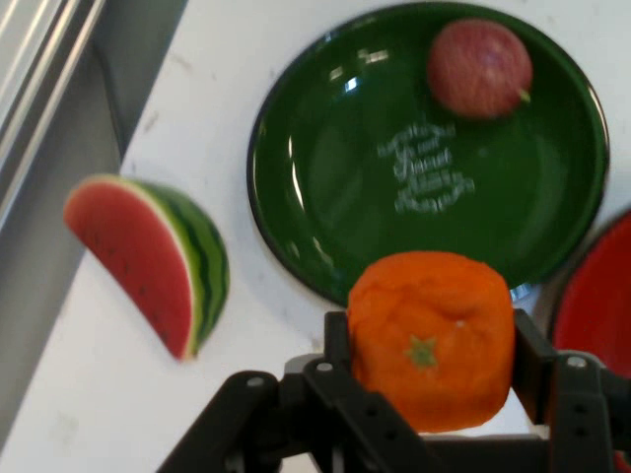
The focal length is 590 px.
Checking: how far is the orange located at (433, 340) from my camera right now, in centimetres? Roughly 15.7 cm from the viewpoint.
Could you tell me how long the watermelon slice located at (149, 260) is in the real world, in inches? 4.8 in or so.
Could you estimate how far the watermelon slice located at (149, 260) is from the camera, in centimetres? It's 38.3 cm away.
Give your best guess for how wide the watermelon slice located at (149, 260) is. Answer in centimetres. My estimate is 7.5 cm.
